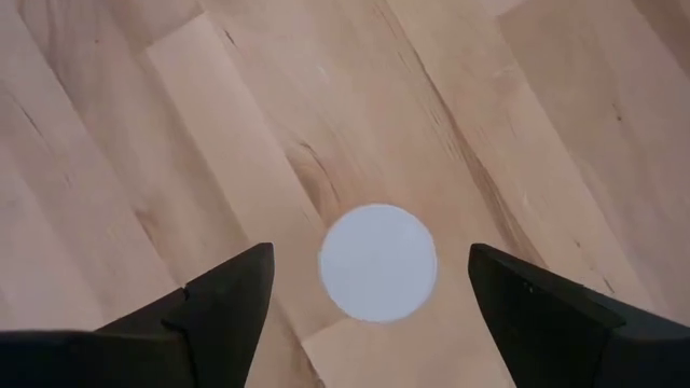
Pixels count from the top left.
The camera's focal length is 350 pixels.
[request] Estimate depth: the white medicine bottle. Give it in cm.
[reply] 13.2cm
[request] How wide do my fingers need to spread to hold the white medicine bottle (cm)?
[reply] 4.5cm
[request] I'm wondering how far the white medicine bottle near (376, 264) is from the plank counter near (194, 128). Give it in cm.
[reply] 13.4cm
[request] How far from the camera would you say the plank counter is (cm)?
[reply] 19.9cm
